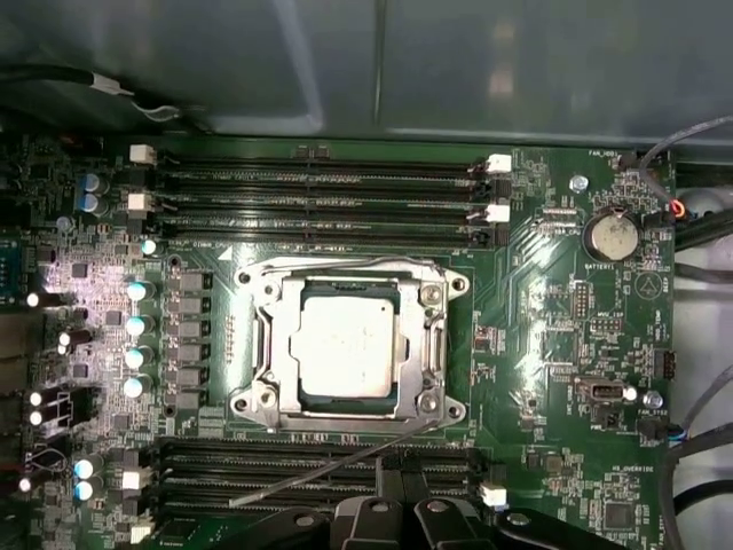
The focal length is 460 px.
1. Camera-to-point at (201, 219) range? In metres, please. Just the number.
0.200
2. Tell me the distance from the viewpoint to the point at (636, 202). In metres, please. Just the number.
0.200
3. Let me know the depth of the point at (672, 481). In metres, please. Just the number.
0.192
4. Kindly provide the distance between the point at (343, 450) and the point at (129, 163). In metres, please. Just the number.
0.159
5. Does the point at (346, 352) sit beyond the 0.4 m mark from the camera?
No.
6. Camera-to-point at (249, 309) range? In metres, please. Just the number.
0.200
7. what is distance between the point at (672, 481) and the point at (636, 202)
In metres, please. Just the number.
0.122
